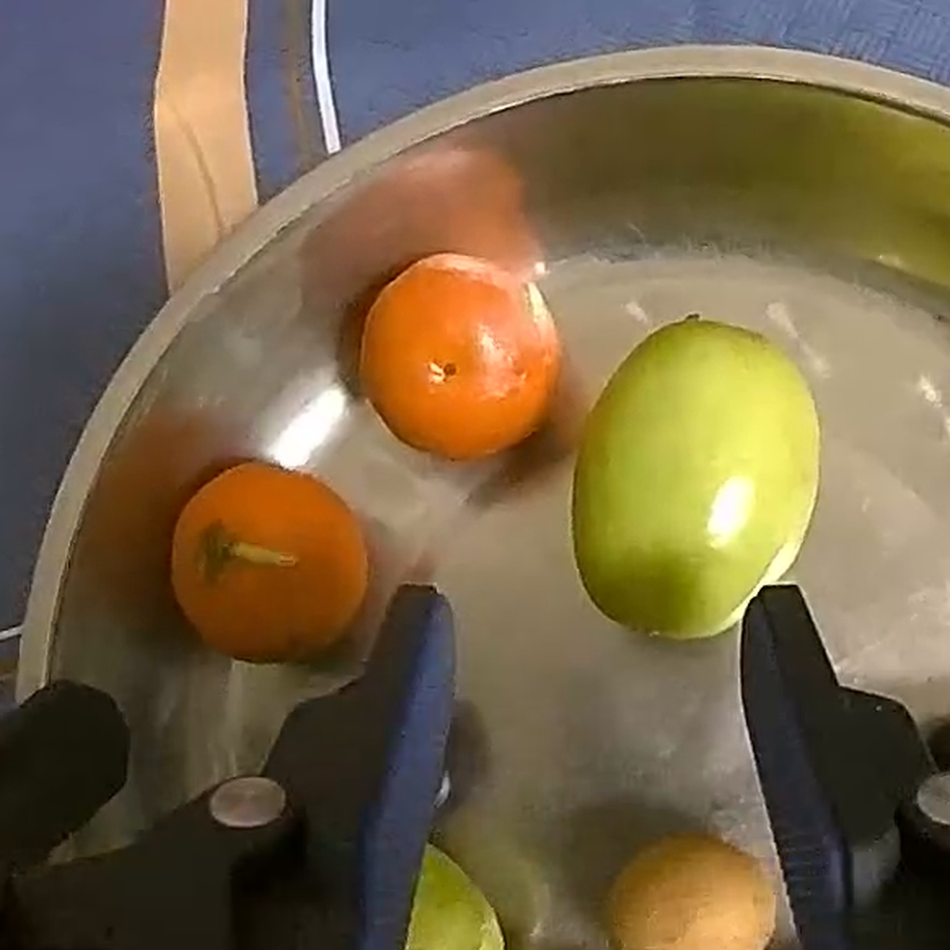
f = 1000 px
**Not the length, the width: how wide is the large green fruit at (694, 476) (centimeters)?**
roughly 3.8 cm

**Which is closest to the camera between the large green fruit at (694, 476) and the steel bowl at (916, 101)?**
the large green fruit

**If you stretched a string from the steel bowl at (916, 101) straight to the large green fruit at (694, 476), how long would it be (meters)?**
roughly 0.081 m

